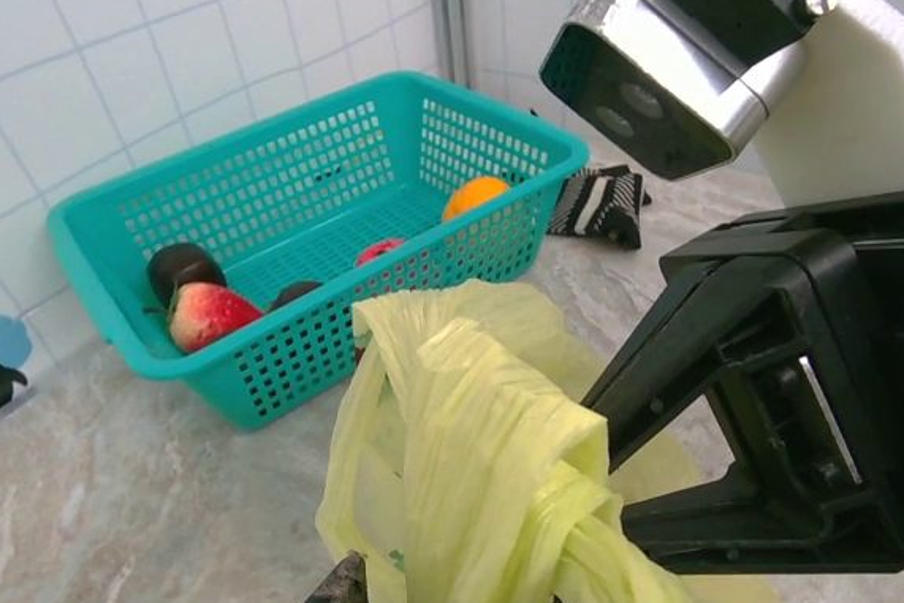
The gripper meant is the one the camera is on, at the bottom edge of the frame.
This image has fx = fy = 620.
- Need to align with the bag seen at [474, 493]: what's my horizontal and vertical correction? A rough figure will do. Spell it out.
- right: zero centimetres / up: one centimetre
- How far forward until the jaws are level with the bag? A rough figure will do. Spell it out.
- one centimetre
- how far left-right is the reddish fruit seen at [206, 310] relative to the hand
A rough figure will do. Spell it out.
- left: eighteen centimetres
